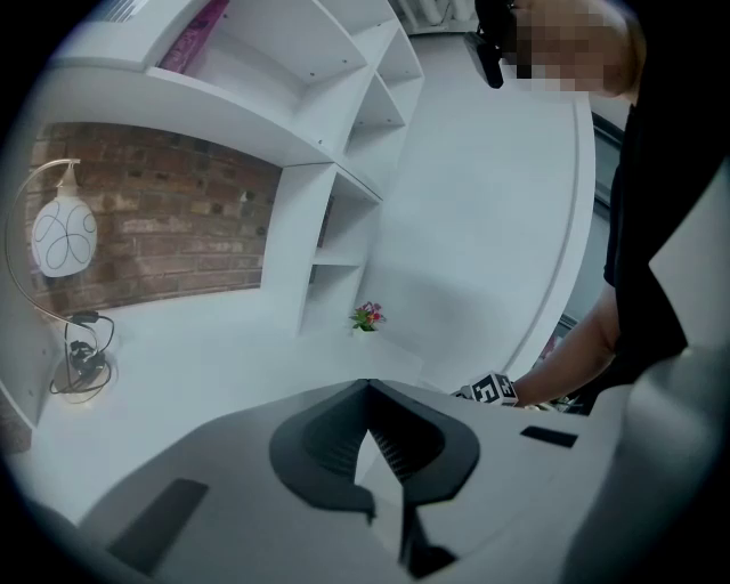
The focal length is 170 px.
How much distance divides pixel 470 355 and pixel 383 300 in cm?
57.2

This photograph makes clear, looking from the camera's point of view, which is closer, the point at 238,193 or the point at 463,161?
the point at 238,193

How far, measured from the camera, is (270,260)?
55.9 cm

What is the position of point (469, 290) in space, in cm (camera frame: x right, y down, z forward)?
(49.7, -0.9, 79.8)

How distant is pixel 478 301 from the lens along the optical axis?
0.786 meters

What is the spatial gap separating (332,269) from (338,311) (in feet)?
0.693

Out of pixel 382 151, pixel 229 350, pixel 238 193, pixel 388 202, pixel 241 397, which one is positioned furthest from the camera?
pixel 388 202

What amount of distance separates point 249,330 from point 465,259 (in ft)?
3.196

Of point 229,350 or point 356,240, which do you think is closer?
point 229,350

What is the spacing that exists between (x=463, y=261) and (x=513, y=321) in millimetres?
410

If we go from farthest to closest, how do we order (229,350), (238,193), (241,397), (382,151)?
(382,151) > (238,193) > (229,350) > (241,397)

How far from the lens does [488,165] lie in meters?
0.666

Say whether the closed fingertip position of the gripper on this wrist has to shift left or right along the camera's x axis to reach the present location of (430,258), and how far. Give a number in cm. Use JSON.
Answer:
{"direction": "right", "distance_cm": 30.1}

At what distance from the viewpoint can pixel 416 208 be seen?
0.846 m

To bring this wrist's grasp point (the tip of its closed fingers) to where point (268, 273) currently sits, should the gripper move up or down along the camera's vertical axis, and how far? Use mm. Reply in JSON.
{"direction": "up", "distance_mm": 123}

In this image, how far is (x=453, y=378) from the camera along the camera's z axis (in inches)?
34.18

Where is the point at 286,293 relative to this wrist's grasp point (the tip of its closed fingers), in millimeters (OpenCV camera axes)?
(-288, -48, 428)

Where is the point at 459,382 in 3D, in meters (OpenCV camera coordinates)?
(0.507, 0.522, 0.857)

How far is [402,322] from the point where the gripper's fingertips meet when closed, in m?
0.865

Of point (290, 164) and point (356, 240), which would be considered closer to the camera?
point (290, 164)

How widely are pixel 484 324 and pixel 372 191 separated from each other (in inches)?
32.82

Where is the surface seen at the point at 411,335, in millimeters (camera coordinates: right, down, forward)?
(228, 248, 937)

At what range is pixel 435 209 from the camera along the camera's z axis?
81.0 cm

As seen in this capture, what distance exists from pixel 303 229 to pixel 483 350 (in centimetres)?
99.9

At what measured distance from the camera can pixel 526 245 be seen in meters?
0.662

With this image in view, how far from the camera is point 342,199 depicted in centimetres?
76.7

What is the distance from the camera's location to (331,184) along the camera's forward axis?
45.5 centimetres
